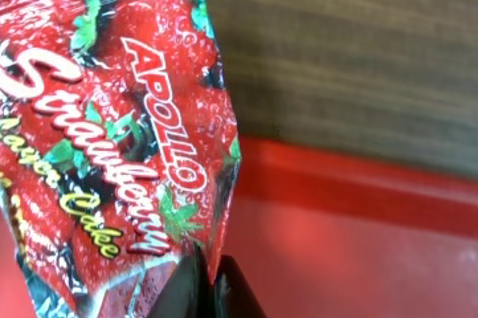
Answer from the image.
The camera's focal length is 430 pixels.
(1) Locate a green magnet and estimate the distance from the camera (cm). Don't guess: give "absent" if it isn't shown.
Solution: absent
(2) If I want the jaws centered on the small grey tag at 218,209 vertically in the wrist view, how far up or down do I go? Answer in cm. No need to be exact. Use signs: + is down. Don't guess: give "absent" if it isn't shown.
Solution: absent
